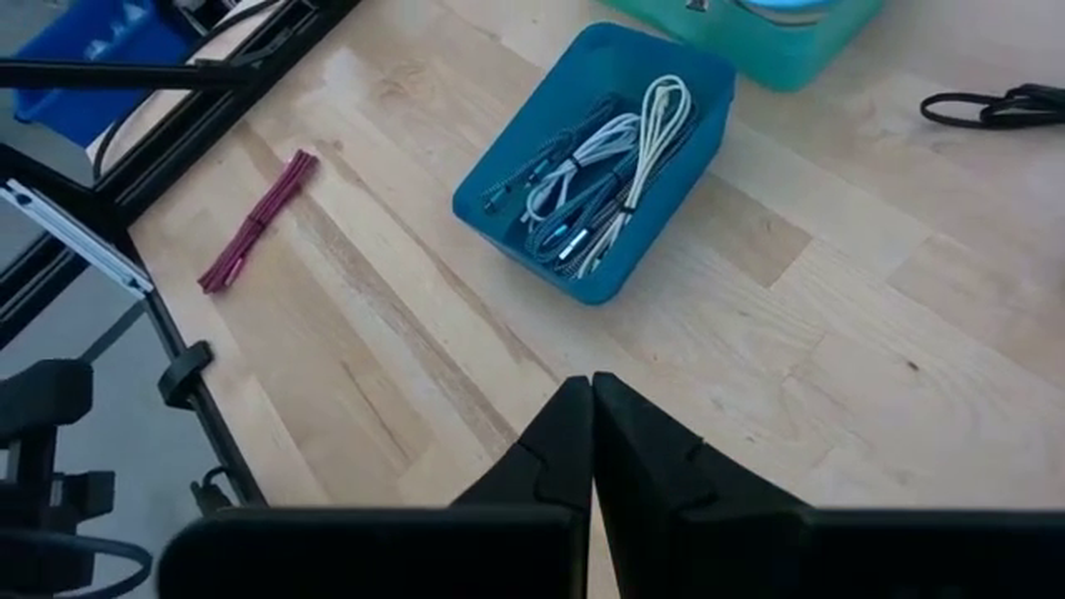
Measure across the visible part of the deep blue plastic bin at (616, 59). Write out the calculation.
Actual span ≈ 13.3 cm
Edge pixels: (531, 97), (679, 202)
Span in the image = √((679 − 531)² + (202 − 97)²) = 181 px
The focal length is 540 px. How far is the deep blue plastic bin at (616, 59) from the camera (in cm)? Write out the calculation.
Distance = focal length × actual span ÷ span in the image = 540 × 13.3 ÷ 181 = 39.7 cm
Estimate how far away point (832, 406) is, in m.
0.323
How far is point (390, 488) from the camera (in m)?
0.396
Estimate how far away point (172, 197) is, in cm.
61.0
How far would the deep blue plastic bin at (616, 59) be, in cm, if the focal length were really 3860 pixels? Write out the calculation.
Distance = focal length × actual span ÷ span in the image = 3860 × 13.3 ÷ 181 = 283.6 cm
